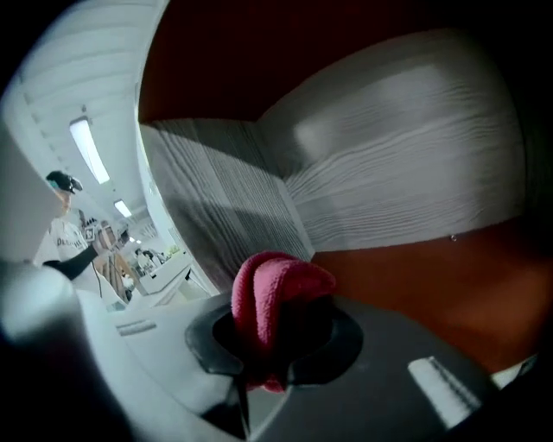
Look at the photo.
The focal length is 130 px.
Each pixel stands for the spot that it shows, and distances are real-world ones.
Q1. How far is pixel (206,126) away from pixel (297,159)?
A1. They're about 9.9 cm apart.

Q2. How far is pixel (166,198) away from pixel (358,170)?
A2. They're about 15.9 cm apart.

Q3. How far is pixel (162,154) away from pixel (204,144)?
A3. They're about 3.6 cm apart.

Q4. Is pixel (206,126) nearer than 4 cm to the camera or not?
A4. nope

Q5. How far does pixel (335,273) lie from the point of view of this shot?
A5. Approximately 13.1 cm.

